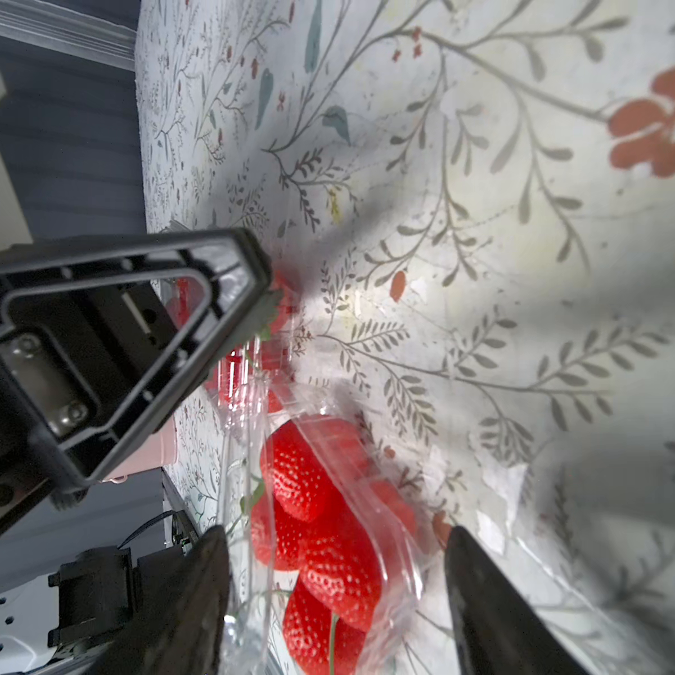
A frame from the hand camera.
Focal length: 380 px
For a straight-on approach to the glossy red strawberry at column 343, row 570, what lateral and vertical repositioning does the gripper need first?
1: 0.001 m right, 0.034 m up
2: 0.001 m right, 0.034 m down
2
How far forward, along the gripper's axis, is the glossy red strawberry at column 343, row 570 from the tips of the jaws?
0.017 m
